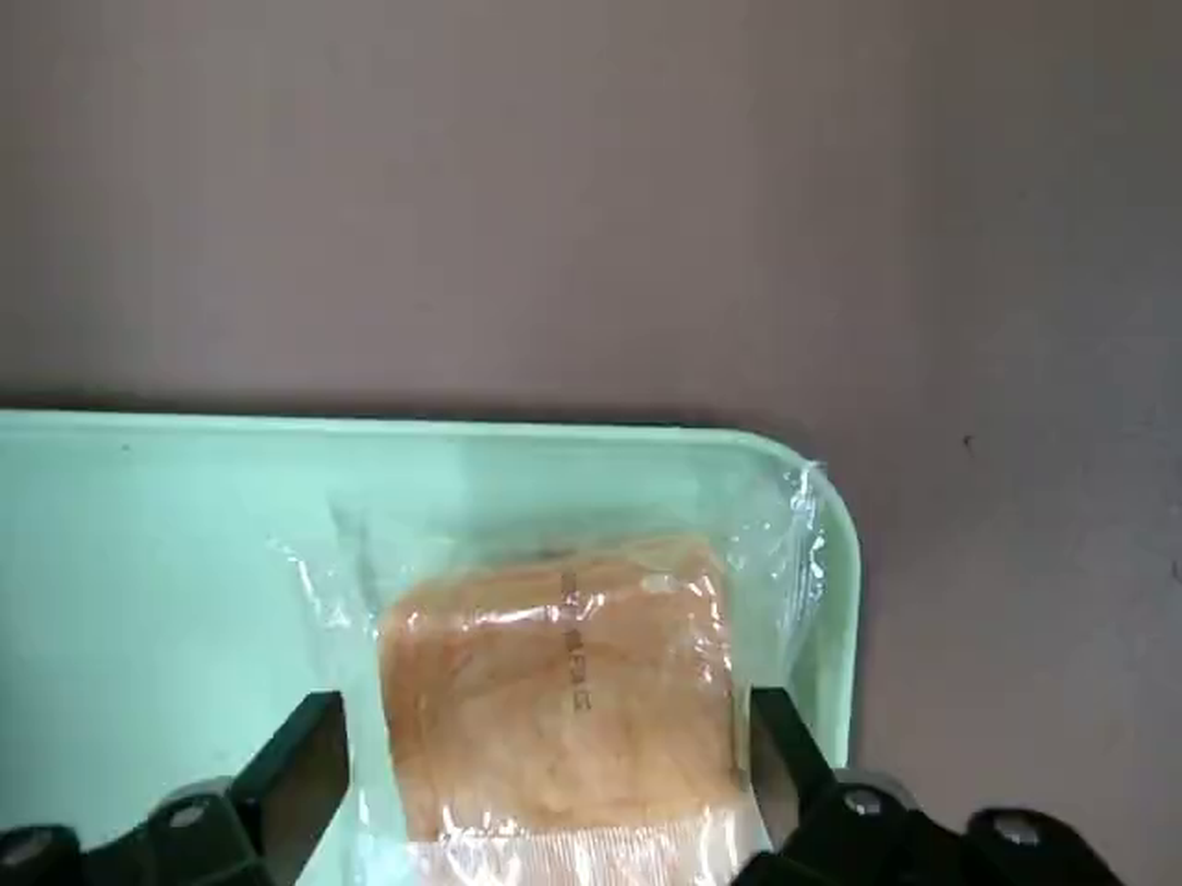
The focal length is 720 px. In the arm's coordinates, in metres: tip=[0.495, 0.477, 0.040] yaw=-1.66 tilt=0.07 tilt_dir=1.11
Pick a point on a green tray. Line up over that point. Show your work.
Green tray: at (157, 656)
Spot straight below the gripper: (557, 685)
Error right in the picture ≈ -0.116 m
Error up in the picture ≈ -0.007 m (as if seen from straight overhead; perspective puts the point's pixel above the landing spot)
Picture right, in the arm's axes = (cos(yaw), sin(yaw)) = (cos(-1.66), sin(-1.66)) = (-0.089, -0.996)
Picture up, in the arm's axes = (-sin(yaw), cos(yaw)) = (0.996, -0.089)
Move = error right × picture right + error up × picture up = -0.116 × (-0.089, -0.996) + (-0.007) × (0.996, -0.089) = (0.003, 0.116) m
Goal = tip + move = (0.495, 0.477) + (0.003, 0.116) = (0.498, 0.593) m
Length of the move = √(0.003² + 0.116²) = 0.116 m
Lined up already (within 0.02 m)? 0.116 ≥ 0.02, so no
